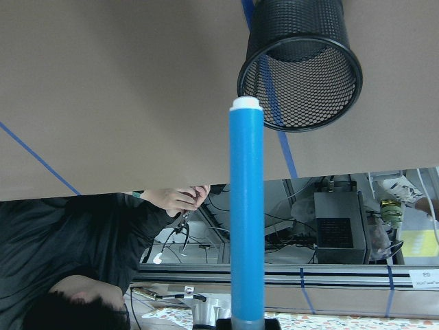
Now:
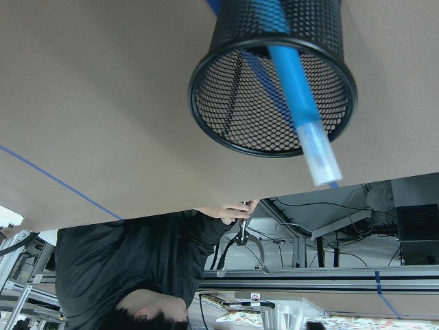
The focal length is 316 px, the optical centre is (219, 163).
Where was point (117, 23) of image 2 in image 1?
out of view
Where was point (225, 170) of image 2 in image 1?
[206, 151]
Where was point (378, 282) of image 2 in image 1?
[302, 278]
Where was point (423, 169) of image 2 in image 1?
[366, 167]
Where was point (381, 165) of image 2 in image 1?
[336, 160]
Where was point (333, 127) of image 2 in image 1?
[335, 109]
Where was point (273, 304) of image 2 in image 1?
[204, 298]
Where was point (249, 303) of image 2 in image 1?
[182, 296]
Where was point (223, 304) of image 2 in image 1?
[155, 296]
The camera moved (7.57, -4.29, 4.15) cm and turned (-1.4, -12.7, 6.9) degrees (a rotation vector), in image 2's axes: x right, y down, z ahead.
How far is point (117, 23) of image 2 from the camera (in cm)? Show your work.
Match in image 1: out of view, so can't triangulate
Depth by eye ~ 26.5 cm
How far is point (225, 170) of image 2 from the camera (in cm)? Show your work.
Match in image 1: (206, 151)
Lens distortion: small
Without the rotation = (206, 151) rotated by (1.4, 12.7, -6.9) degrees = (275, 140)
Disparity in x = 275 - 225 = 50 px
Pixels from centre = 275 - 219 = 56 px
Depth = (focal length * move right - pixels from centre * move ahead) / disparity = (316 * 7.57 - 56 * 4.15) / 50 = (2392.12 - 232.4) / 50 = 2159.72 / 50 = 43.2 cm
